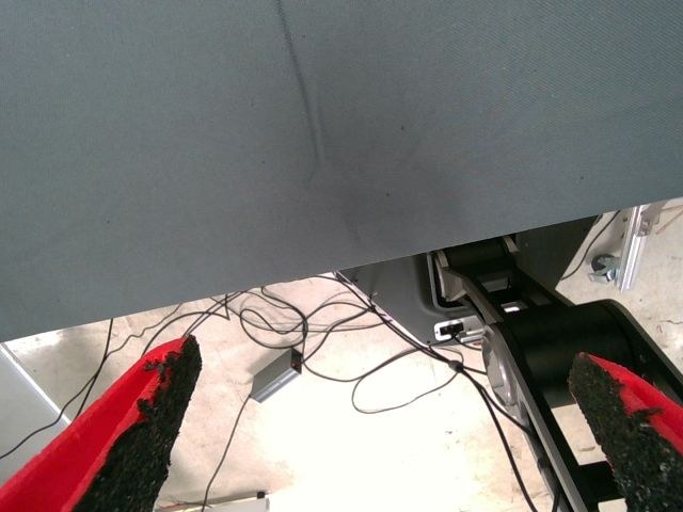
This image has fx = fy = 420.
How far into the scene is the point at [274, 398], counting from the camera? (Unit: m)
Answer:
Around 1.479 metres.
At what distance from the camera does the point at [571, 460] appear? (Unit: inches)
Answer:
15.9 inches from the camera.
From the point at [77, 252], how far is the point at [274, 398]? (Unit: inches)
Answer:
My estimate is 52.9 inches.
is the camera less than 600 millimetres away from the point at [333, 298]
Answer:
No
